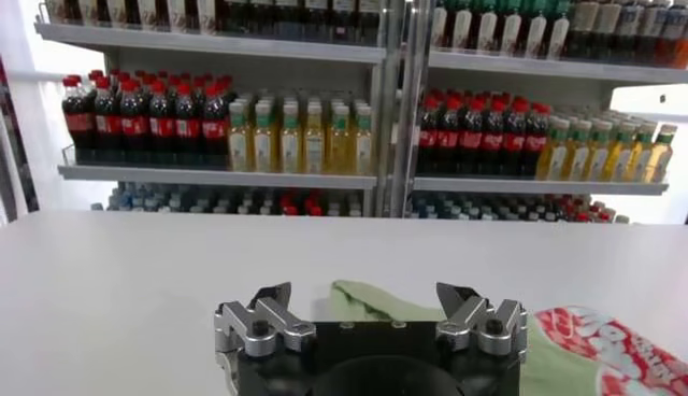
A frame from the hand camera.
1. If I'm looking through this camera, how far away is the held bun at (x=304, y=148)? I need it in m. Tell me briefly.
I can't spot any held bun.
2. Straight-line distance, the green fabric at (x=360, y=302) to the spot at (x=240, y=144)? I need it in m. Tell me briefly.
The straight-line distance between the green fabric at (x=360, y=302) and the spot at (x=240, y=144) is 0.764 metres.
